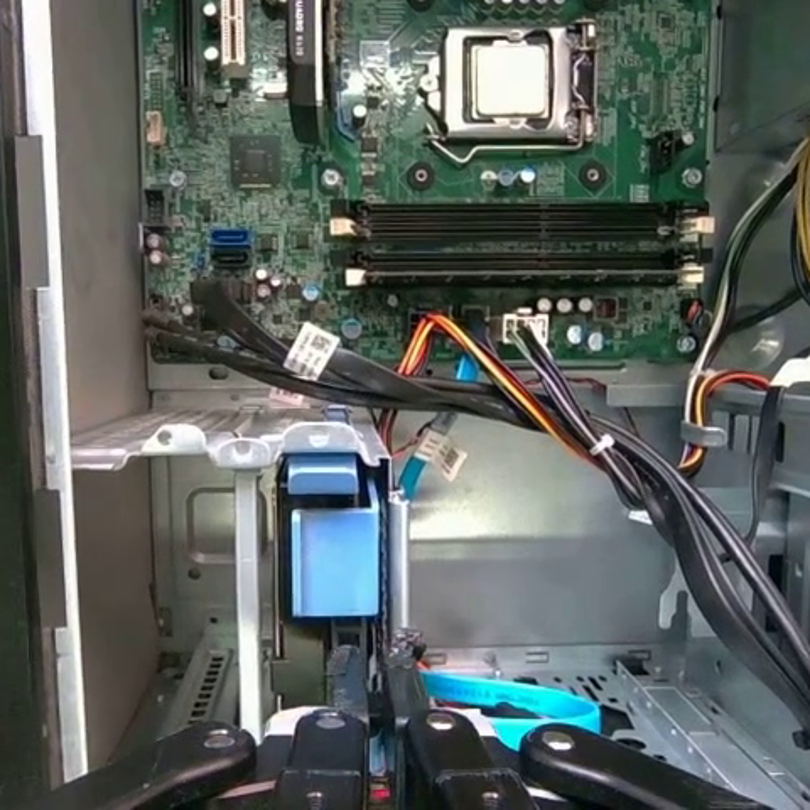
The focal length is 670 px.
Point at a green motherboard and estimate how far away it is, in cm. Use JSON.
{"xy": [581, 232], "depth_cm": 28.6}
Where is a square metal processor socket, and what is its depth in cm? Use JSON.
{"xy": [510, 71], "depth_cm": 28.1}
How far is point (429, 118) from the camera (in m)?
0.287
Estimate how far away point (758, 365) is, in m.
0.305
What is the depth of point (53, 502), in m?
0.148
